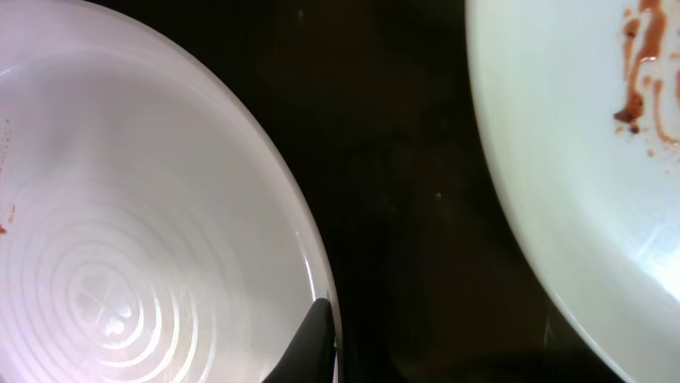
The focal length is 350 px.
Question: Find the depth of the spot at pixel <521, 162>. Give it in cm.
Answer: Approximately 7.5 centimetres.

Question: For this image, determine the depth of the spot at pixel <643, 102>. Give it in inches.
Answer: The depth is 2.7 inches.

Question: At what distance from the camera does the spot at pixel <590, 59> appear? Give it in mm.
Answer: Close to 69 millimetres.

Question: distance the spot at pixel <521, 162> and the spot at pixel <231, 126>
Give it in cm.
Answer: It comes to 7.8 centimetres.

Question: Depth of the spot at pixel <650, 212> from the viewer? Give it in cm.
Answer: Roughly 7.2 centimetres.

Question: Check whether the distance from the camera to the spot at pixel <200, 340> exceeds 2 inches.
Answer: yes

